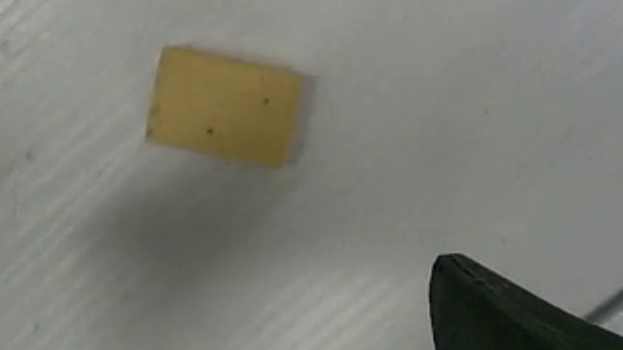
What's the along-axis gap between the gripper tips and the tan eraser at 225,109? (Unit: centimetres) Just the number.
3.9

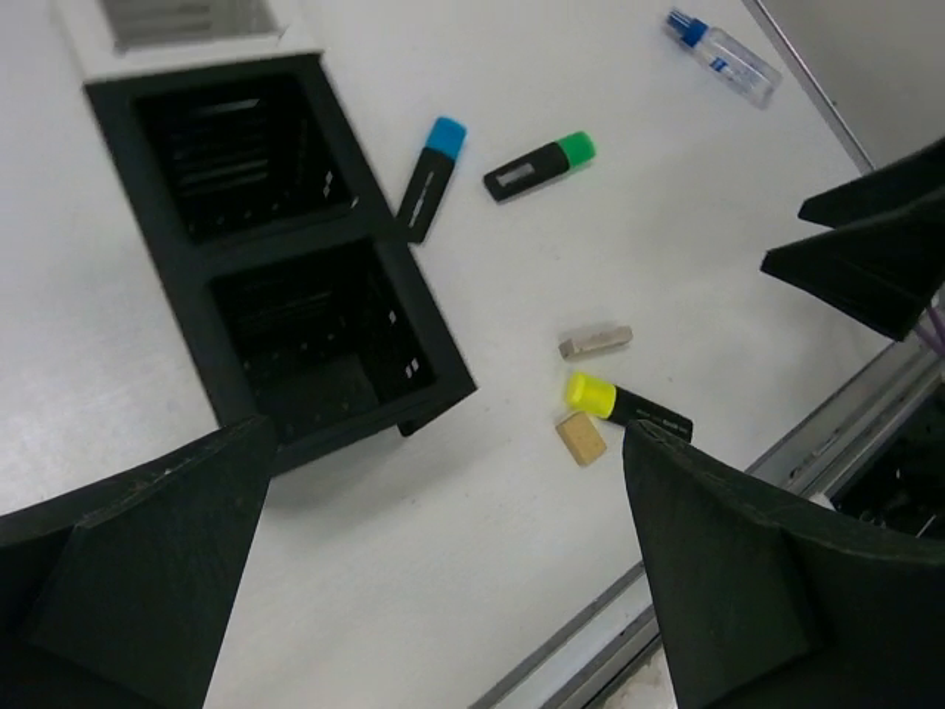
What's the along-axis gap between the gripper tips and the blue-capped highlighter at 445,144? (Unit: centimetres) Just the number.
31.7

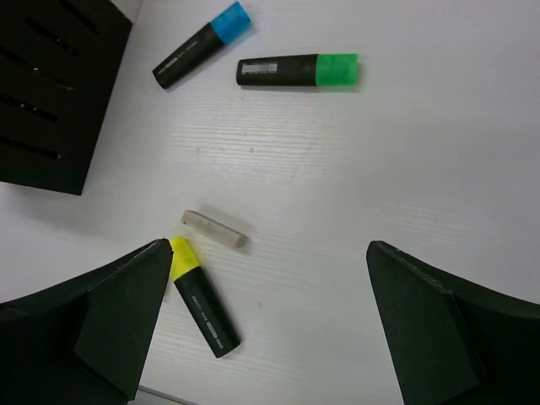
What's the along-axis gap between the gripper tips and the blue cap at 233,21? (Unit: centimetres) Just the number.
23.7

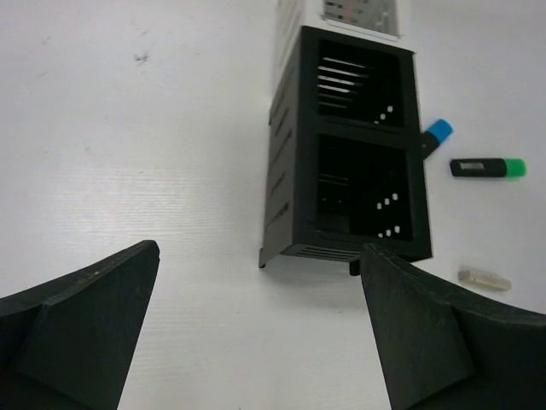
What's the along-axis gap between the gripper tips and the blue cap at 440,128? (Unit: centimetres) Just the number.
27.3

